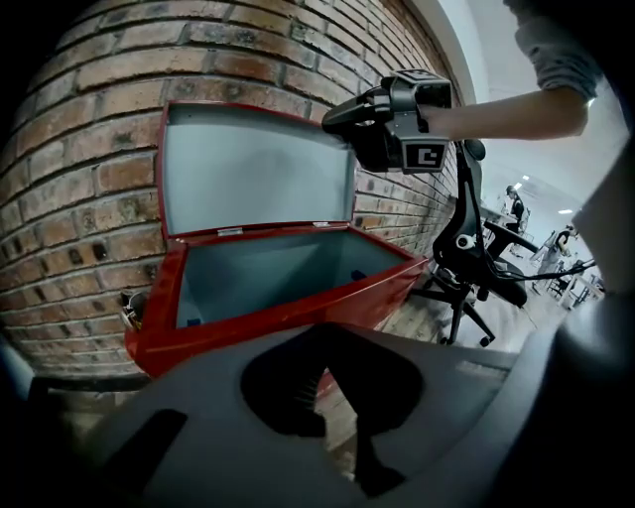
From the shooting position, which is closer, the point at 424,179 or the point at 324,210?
the point at 324,210

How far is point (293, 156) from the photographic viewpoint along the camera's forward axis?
244 millimetres

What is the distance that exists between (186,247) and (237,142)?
0.178 m

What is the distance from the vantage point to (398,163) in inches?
6.90

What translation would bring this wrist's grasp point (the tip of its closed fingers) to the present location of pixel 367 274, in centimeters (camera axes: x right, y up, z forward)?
(9.6, 0.4, 20.7)

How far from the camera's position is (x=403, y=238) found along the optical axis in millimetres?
737

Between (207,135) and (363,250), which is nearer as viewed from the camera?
(207,135)

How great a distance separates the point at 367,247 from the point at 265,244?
0.198 m

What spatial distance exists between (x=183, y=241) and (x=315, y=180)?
251mm

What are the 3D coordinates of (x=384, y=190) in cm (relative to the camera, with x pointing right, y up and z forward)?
(21.9, 20.7, 46.4)

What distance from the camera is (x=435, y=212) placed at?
91.9 cm

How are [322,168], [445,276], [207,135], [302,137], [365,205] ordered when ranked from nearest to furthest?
[207,135]
[302,137]
[322,168]
[365,205]
[445,276]

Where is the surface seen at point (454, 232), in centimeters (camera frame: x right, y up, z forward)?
(69.6, 10.0, 61.5)

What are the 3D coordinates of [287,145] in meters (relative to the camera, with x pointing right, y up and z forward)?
(-0.059, 0.192, 0.233)

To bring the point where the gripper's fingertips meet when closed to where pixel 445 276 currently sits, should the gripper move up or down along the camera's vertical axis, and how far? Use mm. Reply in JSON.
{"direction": "down", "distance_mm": 155}

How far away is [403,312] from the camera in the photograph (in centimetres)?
76.3

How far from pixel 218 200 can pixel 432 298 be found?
3.640 feet

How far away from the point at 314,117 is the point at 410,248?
2.999ft

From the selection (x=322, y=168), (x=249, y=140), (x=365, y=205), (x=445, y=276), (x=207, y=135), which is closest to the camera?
(x=207, y=135)

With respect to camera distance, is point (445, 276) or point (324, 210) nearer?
point (324, 210)

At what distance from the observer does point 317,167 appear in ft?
0.913

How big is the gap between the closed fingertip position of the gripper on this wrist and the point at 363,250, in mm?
223

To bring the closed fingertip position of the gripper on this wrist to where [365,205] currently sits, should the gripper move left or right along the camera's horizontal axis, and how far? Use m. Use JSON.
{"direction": "right", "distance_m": 0.133}

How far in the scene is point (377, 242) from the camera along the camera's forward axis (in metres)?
0.271

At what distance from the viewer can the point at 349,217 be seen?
35.8 centimetres

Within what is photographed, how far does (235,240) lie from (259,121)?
0.200 metres

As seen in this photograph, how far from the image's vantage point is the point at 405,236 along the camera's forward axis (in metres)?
0.740
